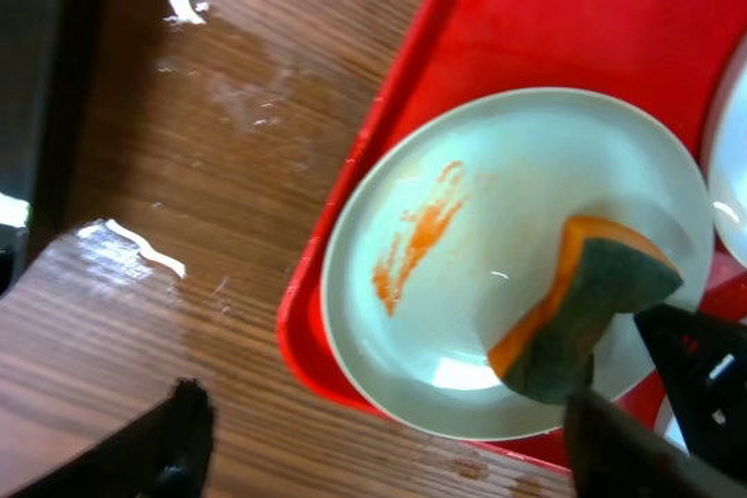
Query: Which item is farther from the fingertips of the robot's gripper, the large red rectangular plastic tray at <641, 50> or the pale mint-white round plate at <536, 157>?
Result: large red rectangular plastic tray
Query: Looking at the picture, is the sponge to the right or to the left of the fingertips?
Result: right
Query: quick one: in the image, would the large red rectangular plastic tray at <641, 50> go down or up to get to the sponge?
Result: down
